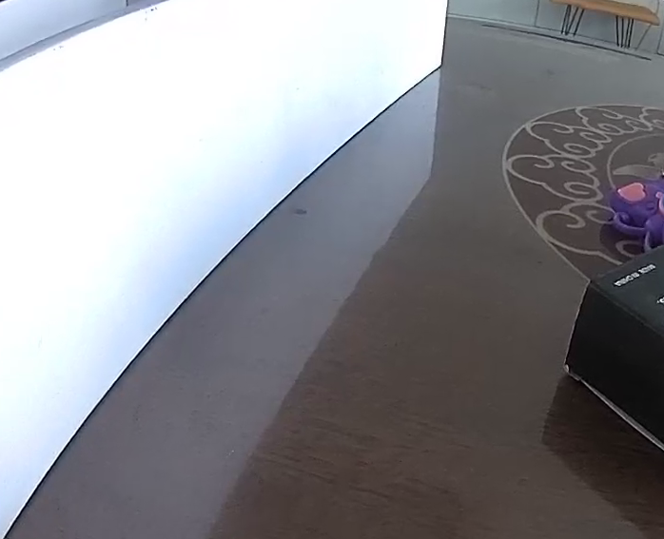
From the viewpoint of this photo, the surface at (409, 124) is 345 millimeters away.
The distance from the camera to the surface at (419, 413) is 164 millimeters.
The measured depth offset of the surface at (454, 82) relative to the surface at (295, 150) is 147 millimeters.
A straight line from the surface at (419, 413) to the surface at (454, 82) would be 319 millimeters long.
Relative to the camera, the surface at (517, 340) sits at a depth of 185 millimeters.
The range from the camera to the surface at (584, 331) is 158 millimeters.
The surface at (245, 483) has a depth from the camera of 149 millimeters.
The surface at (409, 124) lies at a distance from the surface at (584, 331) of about 216 millimeters.
